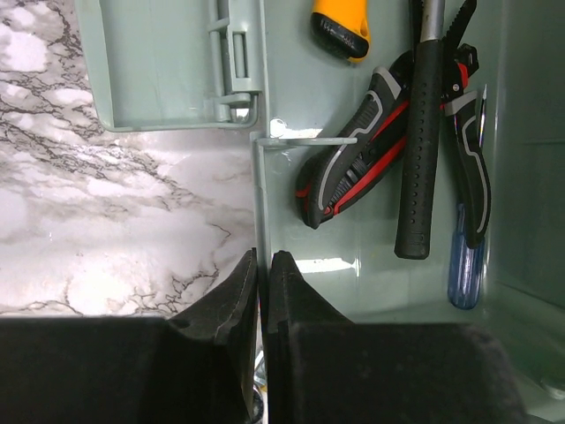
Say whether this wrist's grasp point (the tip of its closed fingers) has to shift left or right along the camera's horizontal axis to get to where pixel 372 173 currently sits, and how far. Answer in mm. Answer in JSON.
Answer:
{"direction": "right", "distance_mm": 61}

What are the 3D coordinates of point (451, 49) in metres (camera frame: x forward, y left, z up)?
(0.208, -0.101, 0.101)

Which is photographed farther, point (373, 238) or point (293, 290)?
point (373, 238)

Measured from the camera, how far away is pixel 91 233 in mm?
214

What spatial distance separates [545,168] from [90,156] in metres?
0.278

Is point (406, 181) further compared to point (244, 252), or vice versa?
point (244, 252)

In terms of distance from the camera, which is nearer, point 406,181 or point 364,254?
point 406,181

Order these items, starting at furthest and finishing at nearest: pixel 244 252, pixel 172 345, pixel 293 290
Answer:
pixel 244 252
pixel 293 290
pixel 172 345

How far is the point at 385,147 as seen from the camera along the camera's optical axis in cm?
21.3

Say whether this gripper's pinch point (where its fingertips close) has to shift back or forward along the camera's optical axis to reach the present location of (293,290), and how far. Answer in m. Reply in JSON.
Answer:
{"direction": "back", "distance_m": 0.052}

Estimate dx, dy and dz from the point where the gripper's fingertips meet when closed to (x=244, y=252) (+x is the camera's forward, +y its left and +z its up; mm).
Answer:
(87, 21, -6)

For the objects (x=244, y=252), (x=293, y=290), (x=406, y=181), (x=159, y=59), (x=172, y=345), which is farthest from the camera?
(x=244, y=252)

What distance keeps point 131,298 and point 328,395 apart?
0.225m

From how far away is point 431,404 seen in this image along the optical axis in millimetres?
29

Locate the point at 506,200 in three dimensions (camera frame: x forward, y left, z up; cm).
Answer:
(24.0, -15.5, 1.1)

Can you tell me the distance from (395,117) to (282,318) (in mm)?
172

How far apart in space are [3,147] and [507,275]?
1.096ft

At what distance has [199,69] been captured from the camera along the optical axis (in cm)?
18.5

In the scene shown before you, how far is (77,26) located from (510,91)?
0.273 m

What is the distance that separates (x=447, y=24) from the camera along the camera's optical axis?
0.218 meters

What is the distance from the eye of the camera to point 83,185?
8.19 inches

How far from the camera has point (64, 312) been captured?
0.713 ft

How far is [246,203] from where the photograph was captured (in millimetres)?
232

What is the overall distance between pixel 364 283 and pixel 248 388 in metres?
0.172

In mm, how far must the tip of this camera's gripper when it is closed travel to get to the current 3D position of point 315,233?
87

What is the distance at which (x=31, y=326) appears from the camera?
3.3cm

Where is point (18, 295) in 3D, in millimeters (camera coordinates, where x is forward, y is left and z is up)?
(210, 164, -49)
